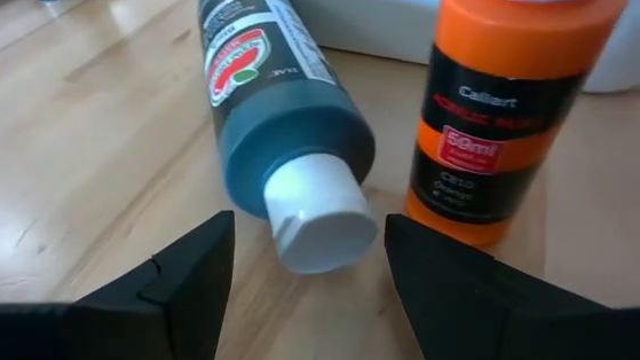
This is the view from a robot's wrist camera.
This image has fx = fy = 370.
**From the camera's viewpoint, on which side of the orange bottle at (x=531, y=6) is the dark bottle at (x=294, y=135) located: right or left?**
left

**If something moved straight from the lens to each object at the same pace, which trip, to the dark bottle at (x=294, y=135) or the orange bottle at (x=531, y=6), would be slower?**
the dark bottle

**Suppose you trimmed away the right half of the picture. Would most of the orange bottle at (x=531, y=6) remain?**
no

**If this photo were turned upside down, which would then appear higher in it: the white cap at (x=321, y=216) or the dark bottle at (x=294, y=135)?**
the white cap

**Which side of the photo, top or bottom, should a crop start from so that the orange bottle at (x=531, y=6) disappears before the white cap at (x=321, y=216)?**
top

